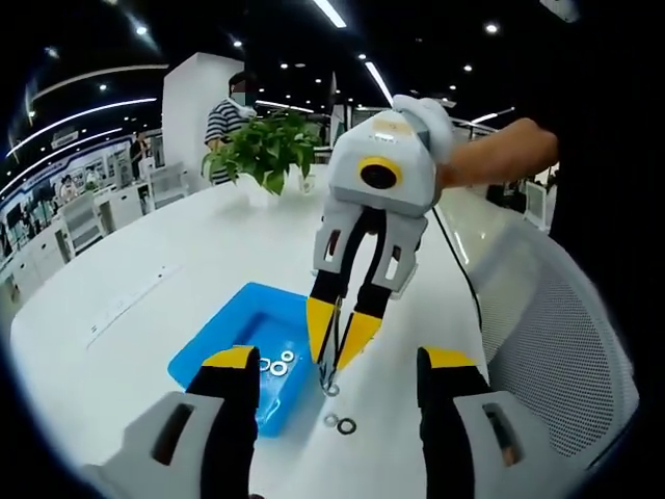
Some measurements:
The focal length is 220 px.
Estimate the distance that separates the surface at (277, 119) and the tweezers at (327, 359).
About 73 cm.
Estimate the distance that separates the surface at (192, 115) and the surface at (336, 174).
About 332 cm.
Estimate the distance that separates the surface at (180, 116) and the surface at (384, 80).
About 419 cm.
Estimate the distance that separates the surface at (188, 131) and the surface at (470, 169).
About 336 cm.
